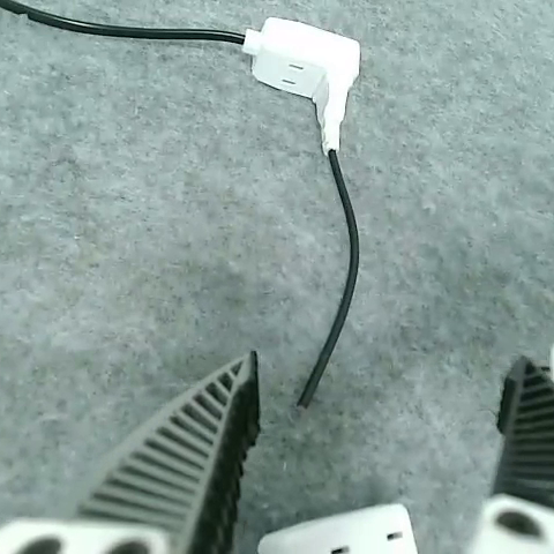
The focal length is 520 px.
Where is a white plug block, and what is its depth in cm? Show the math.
Position in the image: (380, 530)
Endpoints: (285, 529), (411, 529)
Apparent size = 411 - 285 = 126 px
Actual size ≈ 4.1 cm
Depth = focal length · actual size / apparent size = 520 · 4.1 / 126 = 16.9 cm
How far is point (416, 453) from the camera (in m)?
0.206
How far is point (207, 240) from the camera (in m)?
0.212
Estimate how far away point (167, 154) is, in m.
0.225
